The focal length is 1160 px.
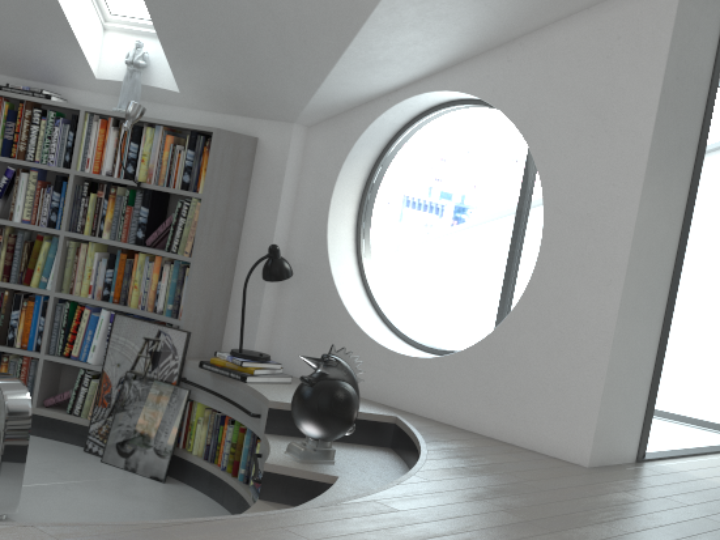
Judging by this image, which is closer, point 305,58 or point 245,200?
point 305,58

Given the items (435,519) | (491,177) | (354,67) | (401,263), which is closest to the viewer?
(435,519)

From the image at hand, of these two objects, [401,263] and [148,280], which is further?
[401,263]

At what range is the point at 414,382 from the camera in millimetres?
6326

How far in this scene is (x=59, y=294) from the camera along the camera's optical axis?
23.7 ft

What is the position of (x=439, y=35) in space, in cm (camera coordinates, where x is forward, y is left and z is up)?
(591, -41, 119)

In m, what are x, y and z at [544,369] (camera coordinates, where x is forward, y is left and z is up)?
(5.81, -0.93, -0.50)

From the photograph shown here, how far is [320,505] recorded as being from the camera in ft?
13.2

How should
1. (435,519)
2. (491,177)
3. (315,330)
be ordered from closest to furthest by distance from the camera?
(435,519) → (315,330) → (491,177)

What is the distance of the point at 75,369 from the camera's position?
7.54m

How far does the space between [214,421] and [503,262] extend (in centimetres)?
1991

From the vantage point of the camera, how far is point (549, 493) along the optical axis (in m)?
4.86

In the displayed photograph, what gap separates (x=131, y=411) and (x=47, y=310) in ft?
2.93

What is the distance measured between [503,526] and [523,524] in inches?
4.2

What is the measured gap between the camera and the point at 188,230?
6911mm

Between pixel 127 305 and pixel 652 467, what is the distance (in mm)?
3292

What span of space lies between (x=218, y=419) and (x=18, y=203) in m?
1.94

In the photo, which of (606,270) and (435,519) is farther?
(606,270)

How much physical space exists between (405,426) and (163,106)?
2781 mm

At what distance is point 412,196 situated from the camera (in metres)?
36.9

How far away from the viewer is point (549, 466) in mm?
5476

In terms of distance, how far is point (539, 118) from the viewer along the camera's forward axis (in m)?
5.95

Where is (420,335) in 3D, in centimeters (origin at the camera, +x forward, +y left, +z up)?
(2652, -138, -150)
